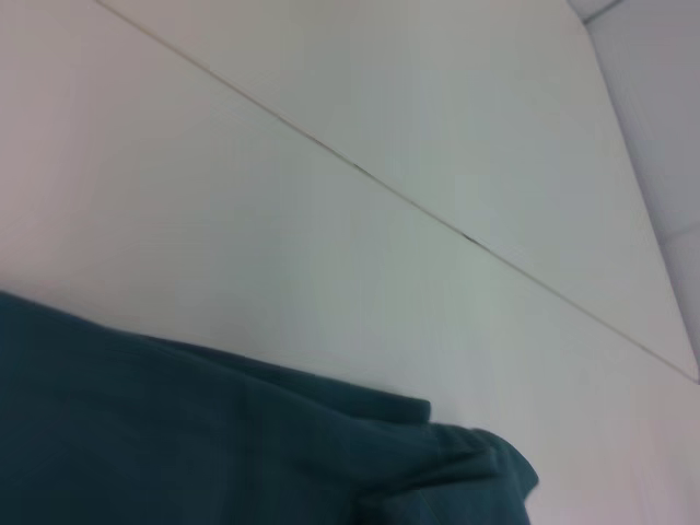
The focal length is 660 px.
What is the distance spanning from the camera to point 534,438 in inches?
15.08

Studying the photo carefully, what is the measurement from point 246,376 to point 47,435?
7.2 centimetres

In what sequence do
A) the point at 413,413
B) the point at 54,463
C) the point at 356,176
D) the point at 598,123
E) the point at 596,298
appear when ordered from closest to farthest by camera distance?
1. the point at 54,463
2. the point at 413,413
3. the point at 356,176
4. the point at 596,298
5. the point at 598,123

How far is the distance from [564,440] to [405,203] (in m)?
0.177

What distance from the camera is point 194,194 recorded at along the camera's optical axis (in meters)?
0.255

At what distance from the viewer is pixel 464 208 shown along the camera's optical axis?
1.431 feet

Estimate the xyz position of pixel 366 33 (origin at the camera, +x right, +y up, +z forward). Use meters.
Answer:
(0.015, 0.150, 0.429)

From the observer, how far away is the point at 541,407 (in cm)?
40.6

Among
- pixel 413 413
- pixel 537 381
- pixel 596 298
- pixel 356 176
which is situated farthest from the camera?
pixel 596 298

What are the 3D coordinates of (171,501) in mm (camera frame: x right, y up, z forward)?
(-51, -69, 199)

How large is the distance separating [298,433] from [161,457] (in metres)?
0.055

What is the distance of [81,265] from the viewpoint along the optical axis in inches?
8.13

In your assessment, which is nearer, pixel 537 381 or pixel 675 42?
pixel 537 381

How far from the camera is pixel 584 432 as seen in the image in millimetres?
439

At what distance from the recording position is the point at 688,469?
570 millimetres

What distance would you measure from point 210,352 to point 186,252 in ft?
0.125

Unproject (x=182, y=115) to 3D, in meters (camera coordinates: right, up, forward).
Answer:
(-0.065, 0.061, 0.270)

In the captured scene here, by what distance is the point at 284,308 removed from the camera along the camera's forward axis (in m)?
0.268

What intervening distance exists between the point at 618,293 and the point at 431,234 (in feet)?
1.009

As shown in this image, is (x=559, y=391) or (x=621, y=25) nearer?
(x=559, y=391)

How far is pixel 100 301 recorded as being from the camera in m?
0.206

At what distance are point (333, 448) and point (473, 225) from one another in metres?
0.228

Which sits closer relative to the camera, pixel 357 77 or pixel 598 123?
pixel 357 77
